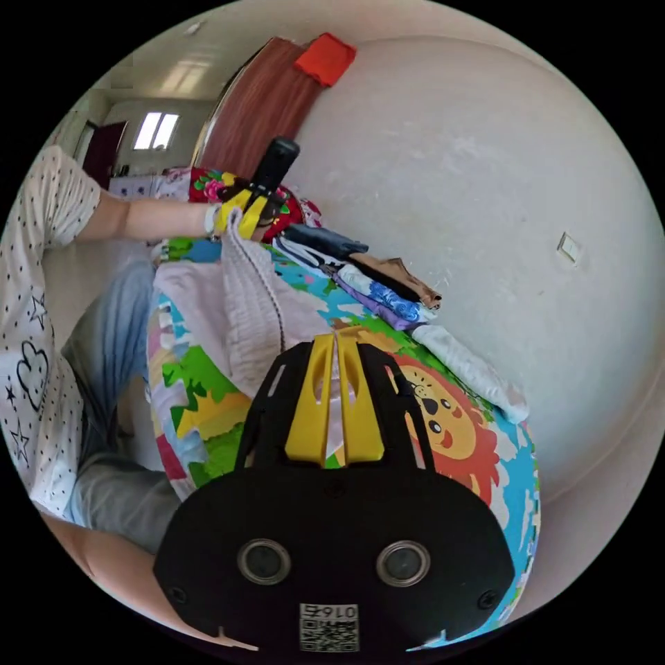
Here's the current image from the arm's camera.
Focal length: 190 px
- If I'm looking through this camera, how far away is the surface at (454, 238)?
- 936 mm
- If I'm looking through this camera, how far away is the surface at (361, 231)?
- 1309 mm
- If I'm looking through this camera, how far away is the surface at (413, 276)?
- 1077 mm
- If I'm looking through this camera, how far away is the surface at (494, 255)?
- 808 mm
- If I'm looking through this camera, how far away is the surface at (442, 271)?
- 1031 mm
